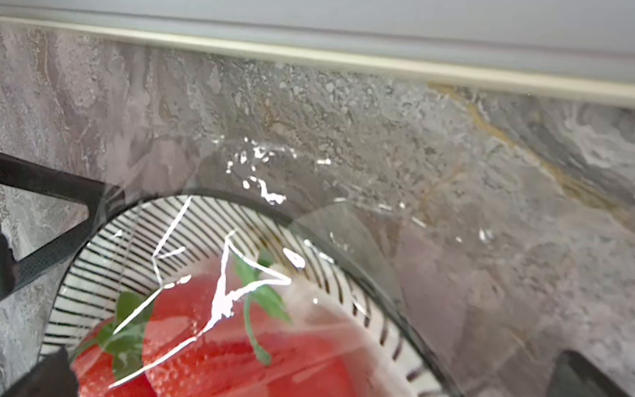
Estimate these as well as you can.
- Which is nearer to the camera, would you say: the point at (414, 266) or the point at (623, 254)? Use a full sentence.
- The nearer to the camera, of the point at (414, 266) and the point at (623, 254), is the point at (623, 254).
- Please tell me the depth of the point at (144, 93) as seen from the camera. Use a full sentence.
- In camera coordinates, the point at (144, 93) has a depth of 224 mm.
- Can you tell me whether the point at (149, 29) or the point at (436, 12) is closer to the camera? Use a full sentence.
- Between the point at (436, 12) and the point at (149, 29), the nearer to the camera turns out to be the point at (436, 12).
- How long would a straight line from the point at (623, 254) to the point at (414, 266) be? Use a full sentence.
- The estimated distance from the point at (414, 266) to the point at (623, 254) is 55 mm.
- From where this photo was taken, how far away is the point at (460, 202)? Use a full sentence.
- By my estimate, the point at (460, 202) is 146 mm from the camera.
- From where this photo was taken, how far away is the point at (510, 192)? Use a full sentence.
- Measured from the camera, the point at (510, 192) is 138 mm away.
